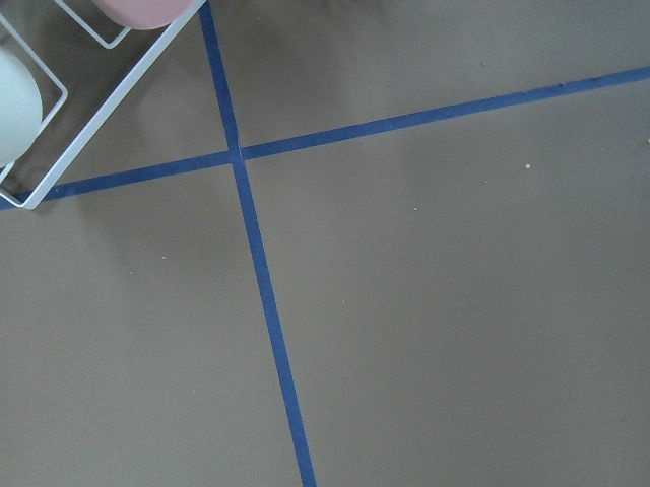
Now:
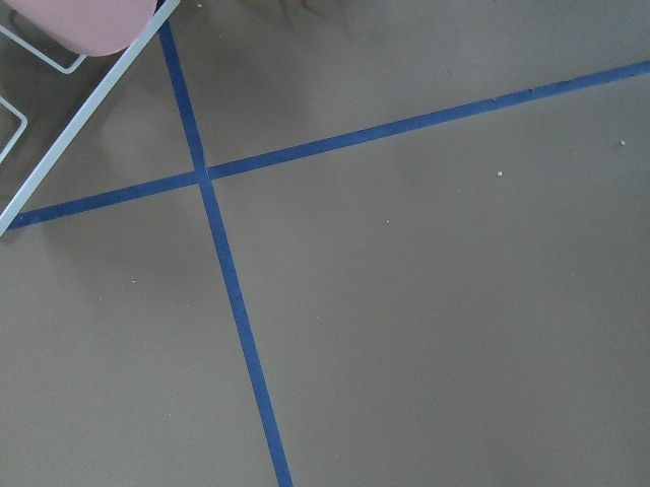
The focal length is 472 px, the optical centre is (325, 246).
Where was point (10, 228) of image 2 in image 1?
[45, 200]
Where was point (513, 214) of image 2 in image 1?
[540, 207]
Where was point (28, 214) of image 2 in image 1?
[64, 186]
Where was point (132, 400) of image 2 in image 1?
[158, 374]
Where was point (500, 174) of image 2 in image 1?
[528, 166]
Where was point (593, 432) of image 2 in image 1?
[612, 427]
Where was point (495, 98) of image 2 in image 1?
[526, 92]
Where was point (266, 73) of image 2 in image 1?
[302, 57]
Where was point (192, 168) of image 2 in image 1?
[226, 148]
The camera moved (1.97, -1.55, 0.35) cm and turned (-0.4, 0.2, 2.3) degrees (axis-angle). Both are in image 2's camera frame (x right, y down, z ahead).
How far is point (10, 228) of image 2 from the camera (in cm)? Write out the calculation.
In image 1: (45, 200)
Lens distortion: small
Without the rotation = (45, 200) rotated by (0.4, -0.2, -2.3) degrees = (41, 208)
Shift in x = 41 − 10 = 31 px
Pixels from centre = 41 − 325 = -284 px
Depth = (focal length × move right − pixels from centre × move ahead) ÷ shift = (472 × 1.97 − (-284) × 0.35) ÷ 31 = (929.84 − (-99.4)) ÷ 31 = 1029.24 ÷ 31 = 33.2 cm
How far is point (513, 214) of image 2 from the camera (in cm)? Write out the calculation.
In image 1: (540, 207)
Lens distortion: small
Without the rotation = (540, 207) rotated by (0.4, -0.2, -2.3) degrees = (536, 195)
Shift in x = 536 − 513 = 23 px
Pixels from centre = 536 − 325 = 211 px
Depth = (focal length × move right − pixels from centre × move ahead) ÷ shift = (472 × 1.97 − 211 × 0.35) ÷ 23 = (929.84 − 73.85) ÷ 23 = 855.99 ÷ 23 = 37.2 cm
